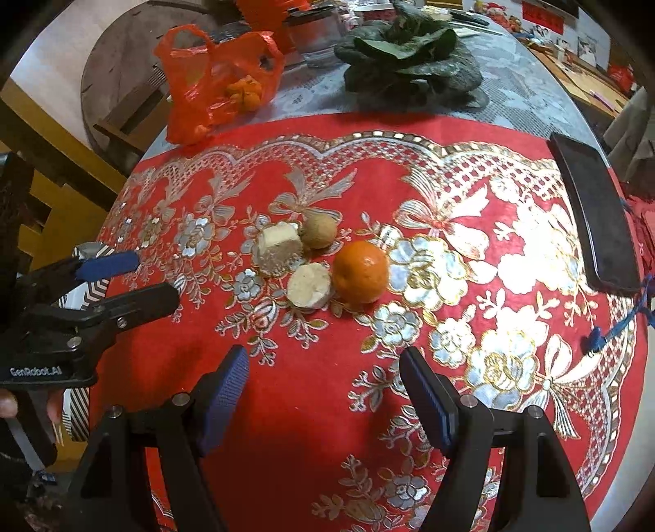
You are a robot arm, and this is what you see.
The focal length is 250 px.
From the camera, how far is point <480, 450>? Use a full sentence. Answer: Along the camera's viewing axis, point <480, 450> is 4.7 centimeters out.
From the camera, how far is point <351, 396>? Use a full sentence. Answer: Along the camera's viewing axis, point <351, 396> is 13.9 centimeters out.
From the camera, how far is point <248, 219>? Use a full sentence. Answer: Along the camera's viewing axis, point <248, 219> is 21.3 centimeters out.
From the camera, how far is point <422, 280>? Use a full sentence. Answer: Along the camera's viewing axis, point <422, 280> is 14.9 centimeters out.
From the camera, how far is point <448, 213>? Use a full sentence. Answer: Along the camera's viewing axis, point <448, 213> is 15.7 centimeters out.
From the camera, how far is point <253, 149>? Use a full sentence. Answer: Along the camera's viewing axis, point <253, 149> is 25.1 centimeters out.
